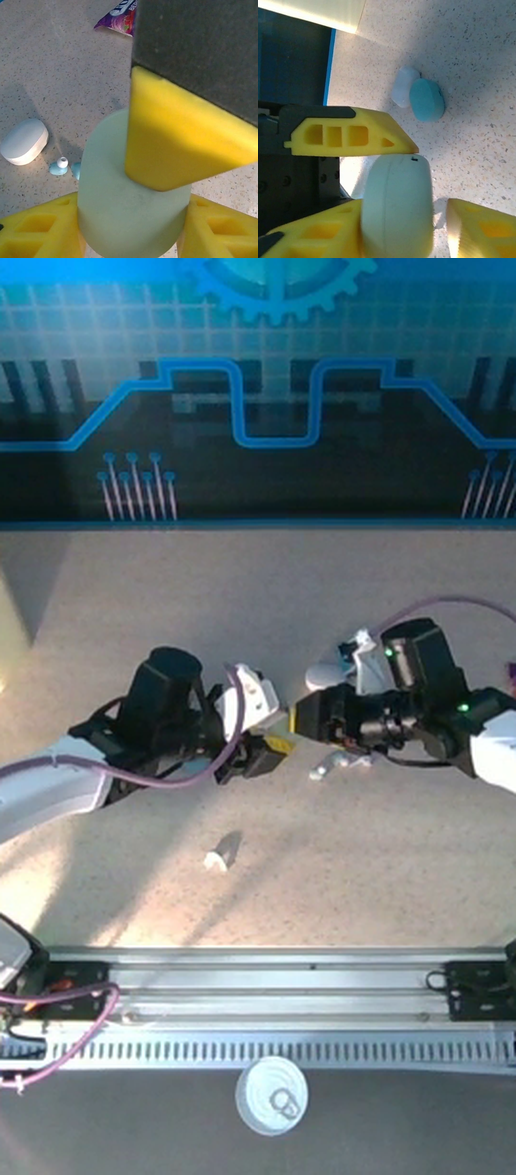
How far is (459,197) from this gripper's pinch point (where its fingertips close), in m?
0.177

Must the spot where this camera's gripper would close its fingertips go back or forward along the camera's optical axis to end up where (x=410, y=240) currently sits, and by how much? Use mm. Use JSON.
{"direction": "back", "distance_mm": 17}

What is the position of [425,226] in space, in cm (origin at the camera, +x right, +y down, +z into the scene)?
(1.4, 3.6, 7.7)

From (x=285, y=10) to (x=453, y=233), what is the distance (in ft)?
1.580

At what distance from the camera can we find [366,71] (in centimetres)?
44.7

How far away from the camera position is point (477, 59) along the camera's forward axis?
22.9 centimetres

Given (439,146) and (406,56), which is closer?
(439,146)

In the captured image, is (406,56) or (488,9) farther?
(406,56)

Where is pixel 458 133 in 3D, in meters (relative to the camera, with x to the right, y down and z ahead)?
(0.087, 0.006, 0.249)

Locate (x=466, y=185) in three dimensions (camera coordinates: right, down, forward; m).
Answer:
(0.093, 0.066, 0.238)

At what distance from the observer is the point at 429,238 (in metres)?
0.078

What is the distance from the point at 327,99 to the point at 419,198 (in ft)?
1.992

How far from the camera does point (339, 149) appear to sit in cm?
10.9

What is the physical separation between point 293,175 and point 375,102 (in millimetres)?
289

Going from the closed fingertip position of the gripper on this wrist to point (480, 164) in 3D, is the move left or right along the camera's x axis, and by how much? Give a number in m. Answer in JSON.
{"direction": "right", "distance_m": 0.094}

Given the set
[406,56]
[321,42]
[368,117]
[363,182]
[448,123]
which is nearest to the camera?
[368,117]

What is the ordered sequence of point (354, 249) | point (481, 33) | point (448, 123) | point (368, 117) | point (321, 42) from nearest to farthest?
point (354, 249) < point (368, 117) < point (481, 33) < point (448, 123) < point (321, 42)

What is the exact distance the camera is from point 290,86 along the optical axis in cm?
65.2

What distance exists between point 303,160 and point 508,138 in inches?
7.25

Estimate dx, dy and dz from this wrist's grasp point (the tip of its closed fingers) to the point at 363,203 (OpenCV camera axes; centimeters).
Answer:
(-1.8, -0.8, -1.2)

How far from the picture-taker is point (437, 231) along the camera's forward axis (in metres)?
0.273

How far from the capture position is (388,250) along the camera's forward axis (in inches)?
2.92

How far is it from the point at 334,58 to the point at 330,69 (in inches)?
2.04

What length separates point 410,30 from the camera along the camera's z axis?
0.331 metres

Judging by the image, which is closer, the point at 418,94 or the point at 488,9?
the point at 488,9

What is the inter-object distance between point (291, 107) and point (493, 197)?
0.670ft

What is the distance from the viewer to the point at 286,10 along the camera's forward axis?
0.415 metres
